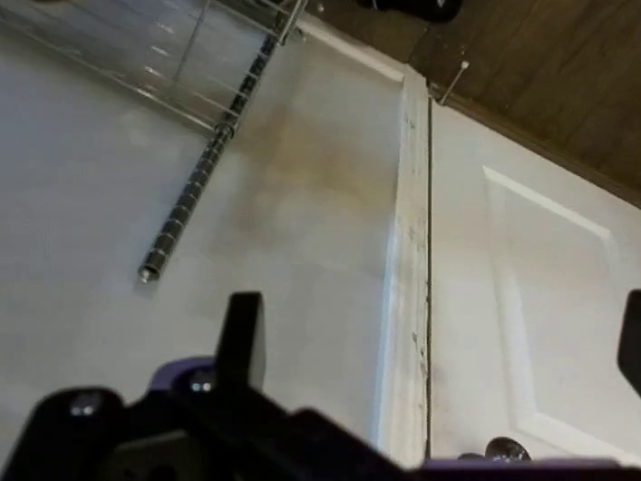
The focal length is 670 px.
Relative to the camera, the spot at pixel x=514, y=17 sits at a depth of 134.8cm.
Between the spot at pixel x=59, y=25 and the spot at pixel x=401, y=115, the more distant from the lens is the spot at pixel x=401, y=115.
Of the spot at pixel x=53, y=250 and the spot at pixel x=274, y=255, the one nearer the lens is the spot at pixel x=53, y=250.
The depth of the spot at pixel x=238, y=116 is 91.3cm.
